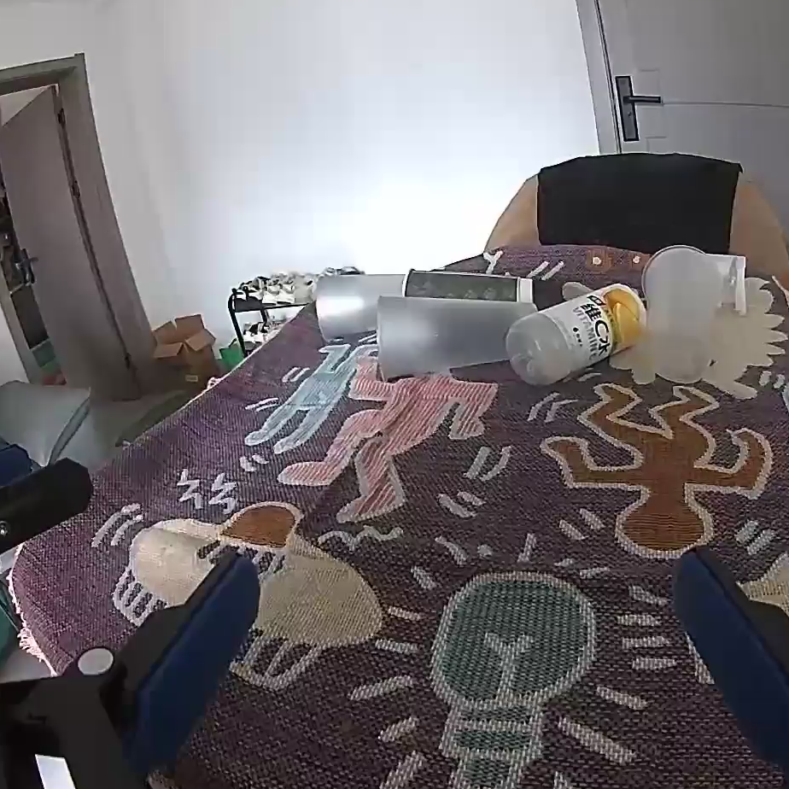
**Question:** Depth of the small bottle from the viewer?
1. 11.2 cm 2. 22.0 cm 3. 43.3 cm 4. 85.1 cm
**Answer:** 3

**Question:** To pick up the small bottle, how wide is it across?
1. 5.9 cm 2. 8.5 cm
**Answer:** 1

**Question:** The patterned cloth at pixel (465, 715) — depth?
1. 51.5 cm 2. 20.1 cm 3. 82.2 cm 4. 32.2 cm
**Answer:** 2

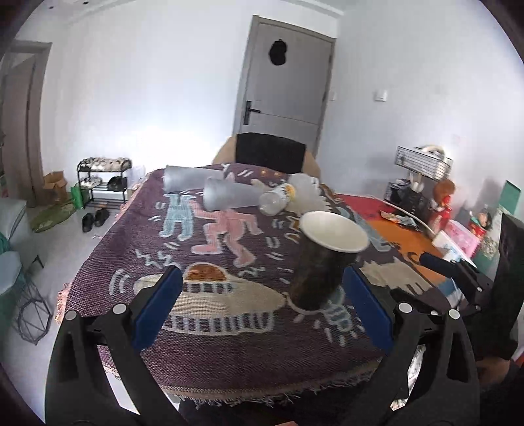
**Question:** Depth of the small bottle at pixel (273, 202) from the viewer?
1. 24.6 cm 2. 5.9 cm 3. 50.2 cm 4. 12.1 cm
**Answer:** 3

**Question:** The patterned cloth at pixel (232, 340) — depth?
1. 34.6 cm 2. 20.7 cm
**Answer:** 2

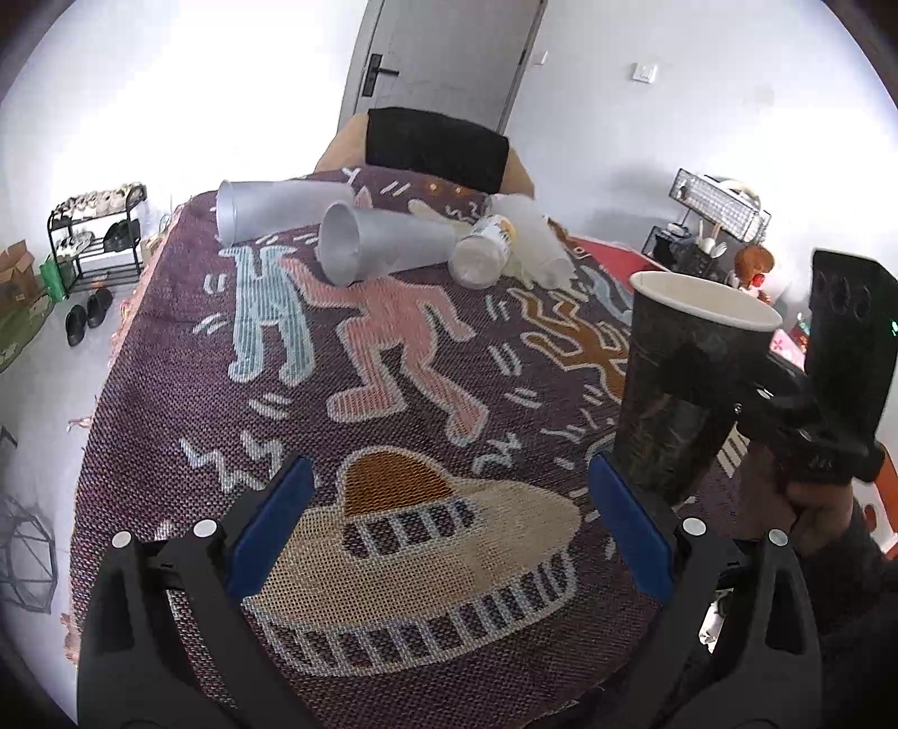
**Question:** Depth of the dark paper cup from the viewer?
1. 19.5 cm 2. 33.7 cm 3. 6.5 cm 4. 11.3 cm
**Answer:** 4

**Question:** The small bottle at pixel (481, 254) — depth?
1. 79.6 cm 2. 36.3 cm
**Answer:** 2

